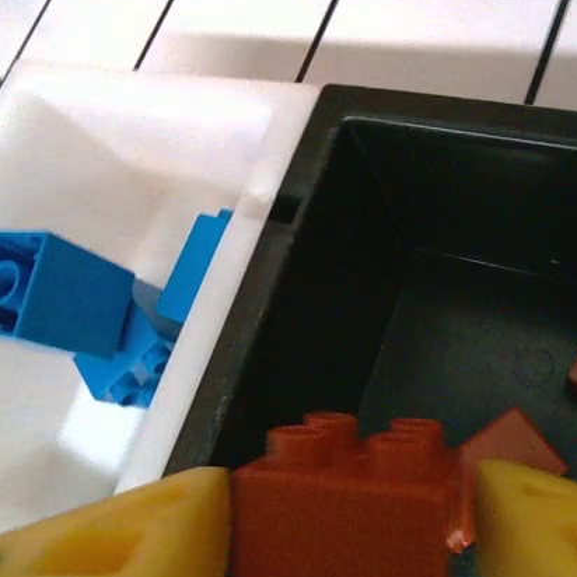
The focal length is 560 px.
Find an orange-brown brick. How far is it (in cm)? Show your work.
Position in the image: (343, 502)
Edges: (231, 509), (449, 525)
Apparent size = √((449 - 231)² + (525 - 509)²) = 219 px
Physical size ≈ 3.3 cm
Depth = focal length · physical size / apparent size = 560 · 3.3 / 219 = 8.4 cm
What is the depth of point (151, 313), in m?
0.195
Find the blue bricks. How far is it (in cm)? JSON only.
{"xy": [35, 292], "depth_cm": 15.7}
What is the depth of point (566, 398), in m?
0.163
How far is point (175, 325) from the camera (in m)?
0.200
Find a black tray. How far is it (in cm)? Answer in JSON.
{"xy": [518, 193], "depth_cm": 13.1}
